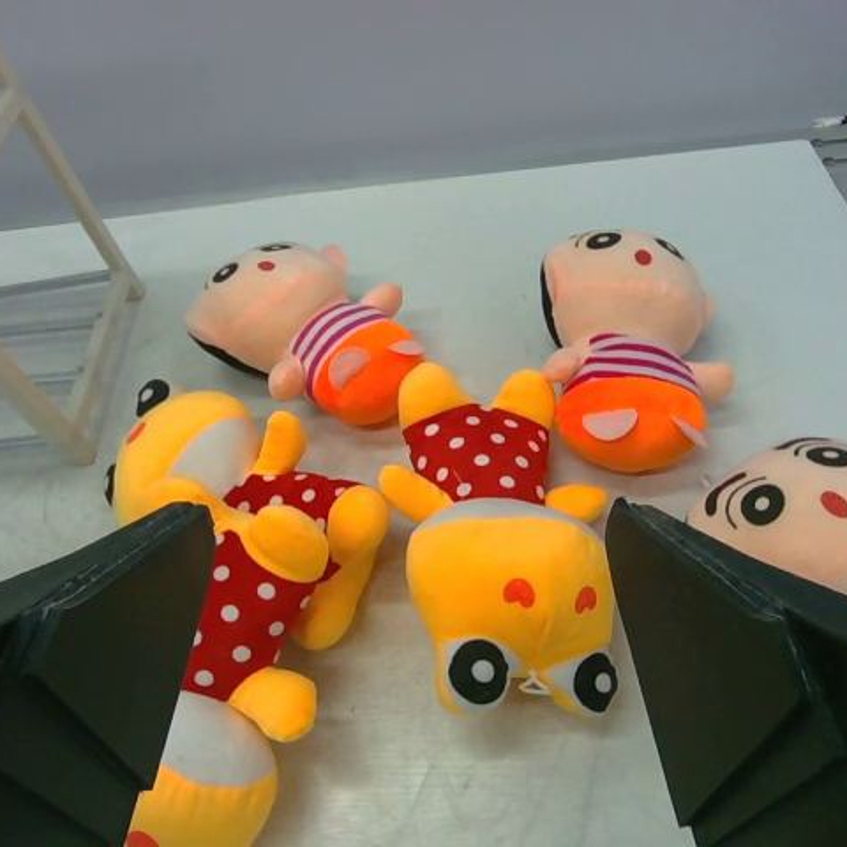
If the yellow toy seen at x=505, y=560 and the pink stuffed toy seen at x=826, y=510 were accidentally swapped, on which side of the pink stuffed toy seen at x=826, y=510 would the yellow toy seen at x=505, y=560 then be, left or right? Right
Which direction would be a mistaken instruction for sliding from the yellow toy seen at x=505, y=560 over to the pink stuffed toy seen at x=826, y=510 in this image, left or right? Left
